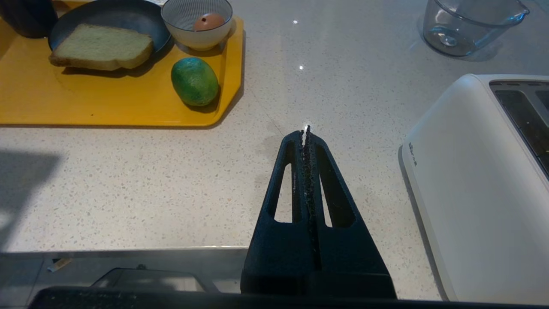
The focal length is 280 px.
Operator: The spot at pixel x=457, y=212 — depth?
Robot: 272 mm
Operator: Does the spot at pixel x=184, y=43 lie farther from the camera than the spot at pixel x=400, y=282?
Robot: yep
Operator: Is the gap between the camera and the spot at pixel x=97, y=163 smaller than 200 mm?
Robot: nope
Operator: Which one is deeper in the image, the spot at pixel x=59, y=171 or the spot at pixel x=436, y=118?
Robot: the spot at pixel x=59, y=171
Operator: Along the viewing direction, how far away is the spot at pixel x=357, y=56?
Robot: 509 mm
